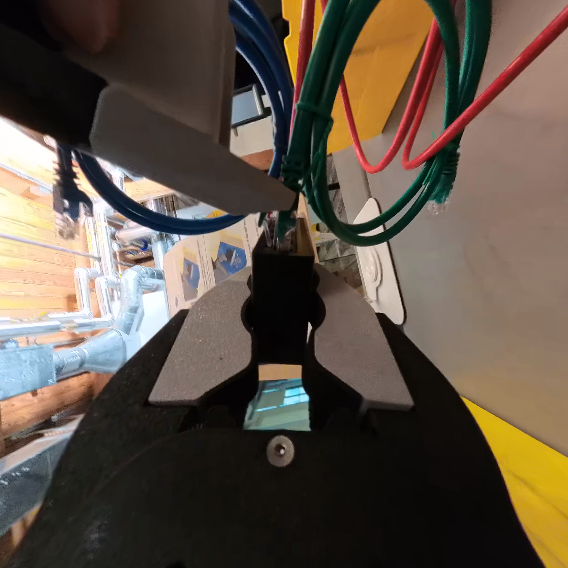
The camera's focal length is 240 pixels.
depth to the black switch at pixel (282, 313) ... 9.8 cm
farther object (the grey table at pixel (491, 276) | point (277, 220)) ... the grey table at pixel (491, 276)
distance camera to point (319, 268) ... 12.2 cm
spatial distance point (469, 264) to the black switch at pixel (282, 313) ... 22.2 cm
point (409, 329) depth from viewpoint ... 37.8 cm
